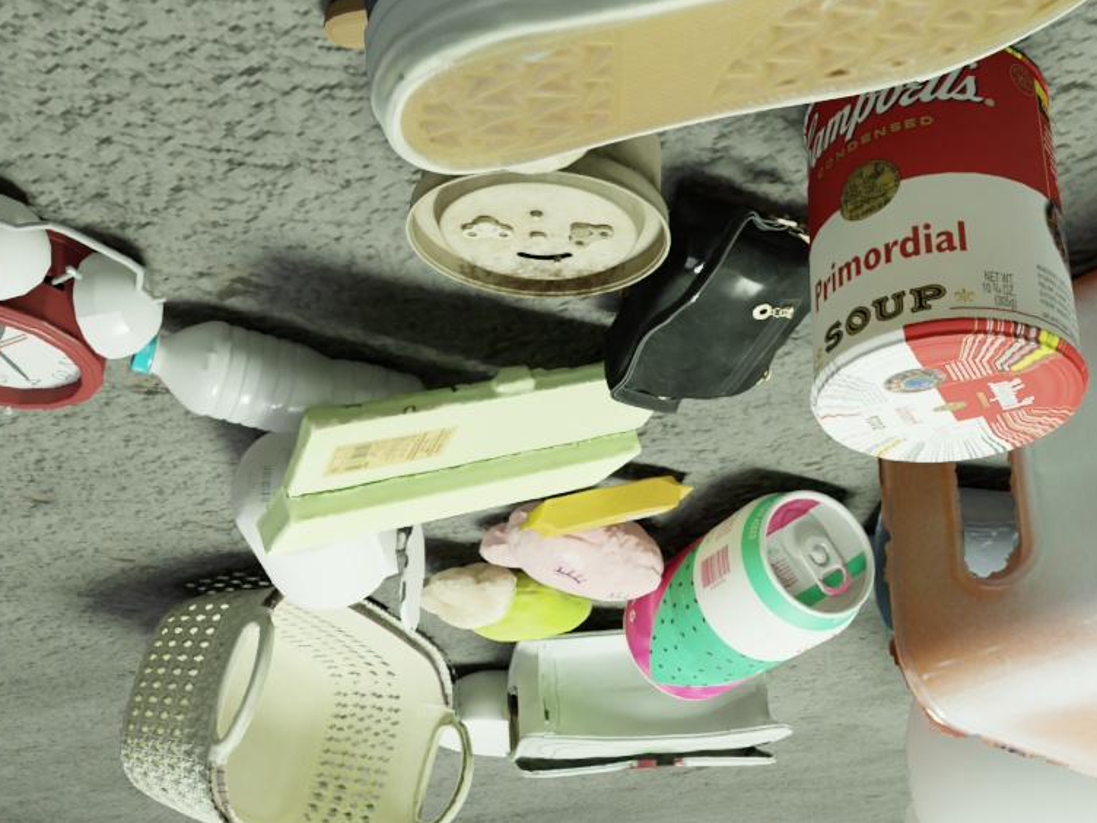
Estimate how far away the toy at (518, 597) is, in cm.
87.4
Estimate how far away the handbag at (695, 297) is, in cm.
55.6
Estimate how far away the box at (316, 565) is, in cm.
75.6
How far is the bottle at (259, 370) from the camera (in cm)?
62.9
